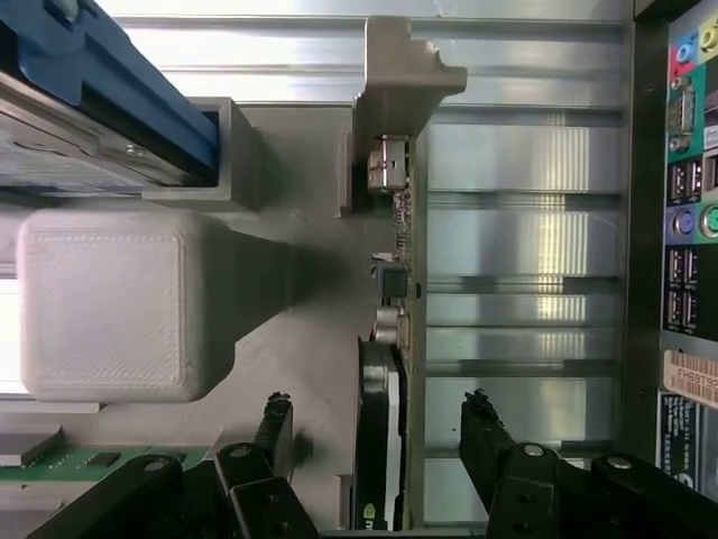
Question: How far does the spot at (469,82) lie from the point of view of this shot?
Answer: The depth is 20.6 centimeters.

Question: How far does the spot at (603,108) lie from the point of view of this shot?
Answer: The depth is 20.6 centimeters.

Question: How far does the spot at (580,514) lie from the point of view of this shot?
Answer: The depth is 8.8 centimeters.

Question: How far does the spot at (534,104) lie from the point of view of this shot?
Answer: The depth is 20.6 centimeters.

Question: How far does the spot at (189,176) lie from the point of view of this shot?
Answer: The depth is 15.0 centimeters.

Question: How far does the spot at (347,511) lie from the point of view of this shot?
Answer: The depth is 19.3 centimeters.

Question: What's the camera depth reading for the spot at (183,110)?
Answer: Estimated at 13.4 centimeters.

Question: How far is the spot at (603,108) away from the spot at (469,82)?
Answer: That's roughly 6.4 centimeters.

